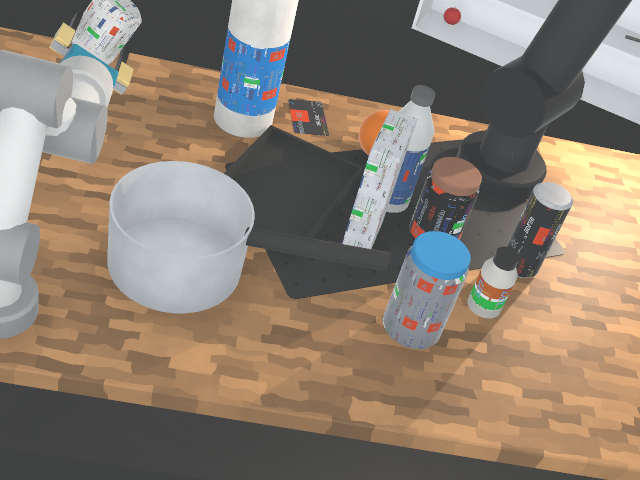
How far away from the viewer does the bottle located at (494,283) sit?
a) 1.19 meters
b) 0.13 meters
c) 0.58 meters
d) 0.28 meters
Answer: a) 1.19 meters
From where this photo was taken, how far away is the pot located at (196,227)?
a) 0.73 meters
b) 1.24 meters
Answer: b) 1.24 meters
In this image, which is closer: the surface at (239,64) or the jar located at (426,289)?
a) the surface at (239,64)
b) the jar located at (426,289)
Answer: b) the jar located at (426,289)
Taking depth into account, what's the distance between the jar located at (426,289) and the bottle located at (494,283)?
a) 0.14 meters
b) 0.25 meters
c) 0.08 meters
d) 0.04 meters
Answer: a) 0.14 meters
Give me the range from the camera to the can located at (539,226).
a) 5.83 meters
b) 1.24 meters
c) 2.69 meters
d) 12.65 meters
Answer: b) 1.24 meters
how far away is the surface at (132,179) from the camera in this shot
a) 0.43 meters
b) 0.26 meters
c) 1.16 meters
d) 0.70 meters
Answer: c) 1.16 meters
